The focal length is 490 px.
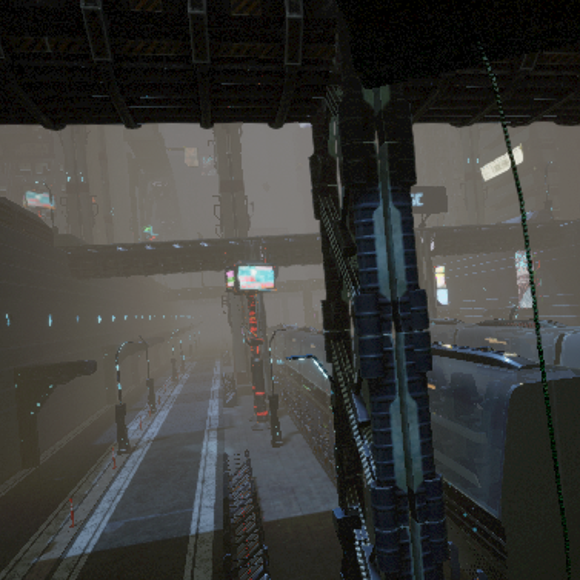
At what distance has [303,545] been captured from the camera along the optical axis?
44.2 ft

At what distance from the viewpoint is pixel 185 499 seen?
59.5ft

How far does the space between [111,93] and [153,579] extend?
37.7 ft

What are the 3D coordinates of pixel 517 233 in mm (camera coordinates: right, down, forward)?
(19124, -4701, 39914)

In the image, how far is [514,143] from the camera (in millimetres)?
65594

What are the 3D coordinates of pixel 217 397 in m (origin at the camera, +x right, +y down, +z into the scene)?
(-5.73, 8.85, 40.37)

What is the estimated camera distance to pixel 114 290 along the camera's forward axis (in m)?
50.9

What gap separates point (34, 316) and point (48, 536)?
1557cm

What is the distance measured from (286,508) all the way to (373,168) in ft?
41.4

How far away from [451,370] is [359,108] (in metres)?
20.8

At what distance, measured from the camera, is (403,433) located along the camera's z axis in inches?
304

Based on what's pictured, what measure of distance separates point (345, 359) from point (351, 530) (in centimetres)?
327

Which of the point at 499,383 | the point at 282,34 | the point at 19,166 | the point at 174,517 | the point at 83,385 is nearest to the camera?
the point at 282,34

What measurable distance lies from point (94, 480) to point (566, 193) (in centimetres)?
6442

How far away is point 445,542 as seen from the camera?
7.47 metres

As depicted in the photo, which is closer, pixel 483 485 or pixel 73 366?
pixel 483 485

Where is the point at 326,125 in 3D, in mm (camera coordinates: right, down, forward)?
(734, -3094, 9408)

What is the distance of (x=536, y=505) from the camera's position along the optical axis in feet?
30.2

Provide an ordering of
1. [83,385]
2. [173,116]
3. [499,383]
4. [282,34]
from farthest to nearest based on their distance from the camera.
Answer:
[83,385] → [499,383] → [173,116] → [282,34]

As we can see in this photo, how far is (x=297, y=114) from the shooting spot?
9199 millimetres

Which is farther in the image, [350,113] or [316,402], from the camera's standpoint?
[316,402]

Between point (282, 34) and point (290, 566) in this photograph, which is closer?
point (282, 34)

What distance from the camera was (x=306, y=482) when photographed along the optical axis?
18445 mm
